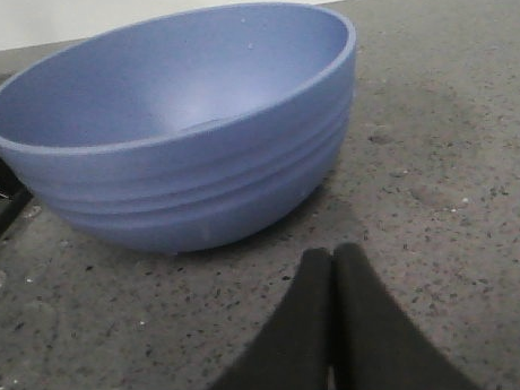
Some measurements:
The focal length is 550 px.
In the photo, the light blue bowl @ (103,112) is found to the left of the gripper.
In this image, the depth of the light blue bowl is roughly 0.276m.
